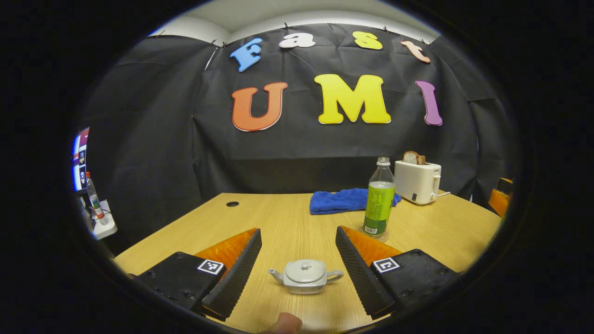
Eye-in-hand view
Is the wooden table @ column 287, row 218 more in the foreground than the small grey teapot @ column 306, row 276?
no
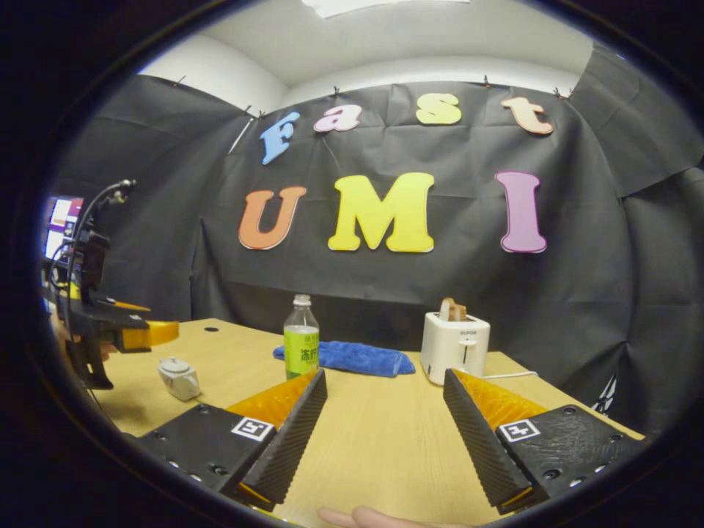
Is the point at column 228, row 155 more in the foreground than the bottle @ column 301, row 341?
no
